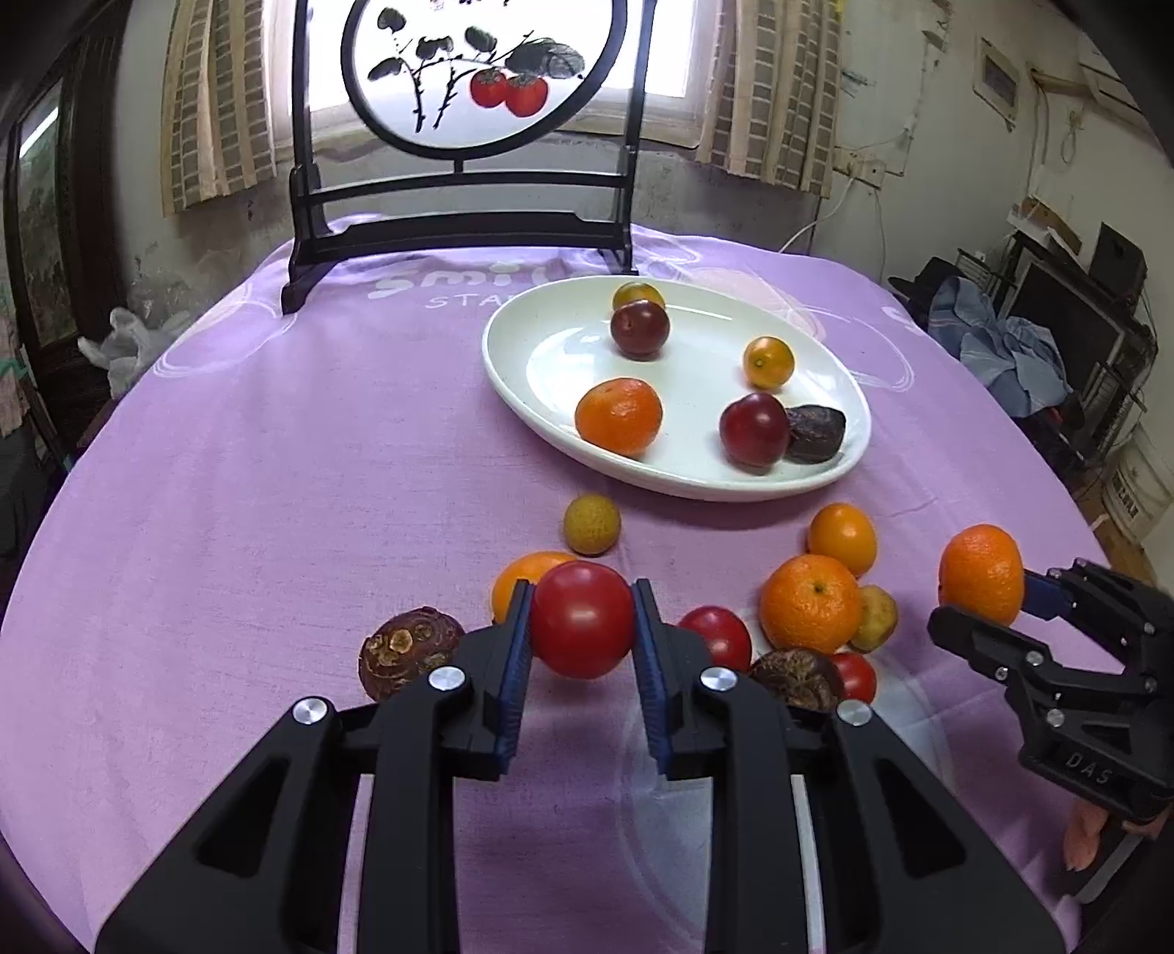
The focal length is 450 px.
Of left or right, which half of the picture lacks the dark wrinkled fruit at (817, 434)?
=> Left.
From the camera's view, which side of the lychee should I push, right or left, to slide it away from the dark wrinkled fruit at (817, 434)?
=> Right.
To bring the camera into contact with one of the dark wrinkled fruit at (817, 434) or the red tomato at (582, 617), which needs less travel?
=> The red tomato.
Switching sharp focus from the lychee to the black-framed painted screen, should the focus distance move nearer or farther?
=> Farther.
